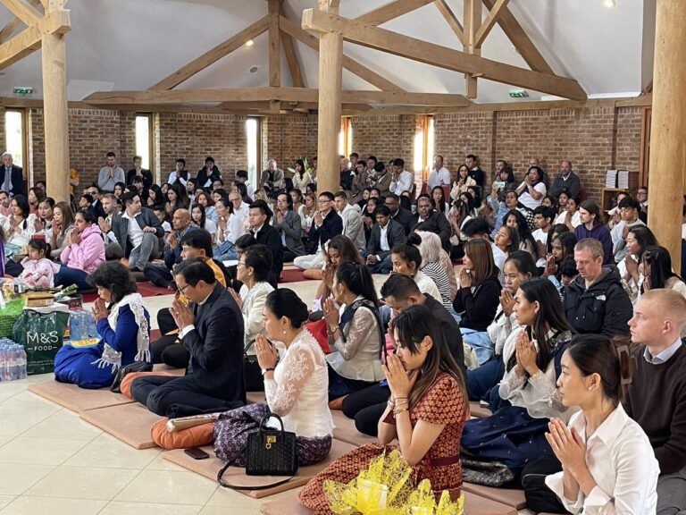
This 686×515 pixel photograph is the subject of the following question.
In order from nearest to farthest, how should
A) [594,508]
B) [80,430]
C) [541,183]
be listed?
1. [594,508]
2. [80,430]
3. [541,183]

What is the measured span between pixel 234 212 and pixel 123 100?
5.43 meters

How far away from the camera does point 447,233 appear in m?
11.5

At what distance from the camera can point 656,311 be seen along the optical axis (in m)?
3.70

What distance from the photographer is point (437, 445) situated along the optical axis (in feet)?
11.5

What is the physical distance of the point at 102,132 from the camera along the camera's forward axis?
59.2 ft

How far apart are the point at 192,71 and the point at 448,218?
6.38m

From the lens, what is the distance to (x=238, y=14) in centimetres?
1684

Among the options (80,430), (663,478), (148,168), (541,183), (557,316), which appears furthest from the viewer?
(148,168)

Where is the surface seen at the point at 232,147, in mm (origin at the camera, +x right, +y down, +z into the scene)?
(-2433, -2433, 20219)

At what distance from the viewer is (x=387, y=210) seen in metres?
11.3

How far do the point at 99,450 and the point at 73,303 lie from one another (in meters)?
2.62

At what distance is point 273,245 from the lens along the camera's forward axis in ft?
30.0

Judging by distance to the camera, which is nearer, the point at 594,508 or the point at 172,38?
the point at 594,508

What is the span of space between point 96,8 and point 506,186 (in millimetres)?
7461

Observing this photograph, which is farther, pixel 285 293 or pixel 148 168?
pixel 148 168

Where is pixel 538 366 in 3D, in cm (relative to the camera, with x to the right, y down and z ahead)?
(92, 51, 431)

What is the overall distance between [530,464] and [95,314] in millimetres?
2985

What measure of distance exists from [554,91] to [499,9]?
2.15 meters

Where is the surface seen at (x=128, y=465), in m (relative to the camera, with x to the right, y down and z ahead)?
(-1.10, 1.07, 4.71)

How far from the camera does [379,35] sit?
11469 mm

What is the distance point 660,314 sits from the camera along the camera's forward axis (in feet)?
12.1

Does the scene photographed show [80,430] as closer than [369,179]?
Yes
